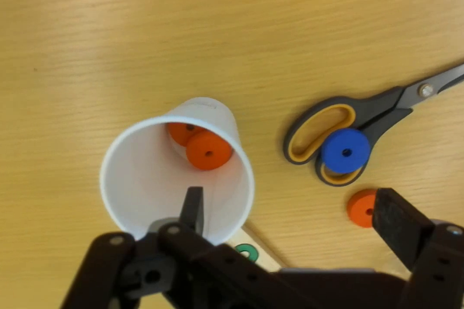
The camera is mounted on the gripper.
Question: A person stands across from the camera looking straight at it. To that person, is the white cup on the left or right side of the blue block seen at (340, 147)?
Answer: Right

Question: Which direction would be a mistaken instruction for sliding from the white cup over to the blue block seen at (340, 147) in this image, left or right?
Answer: Left

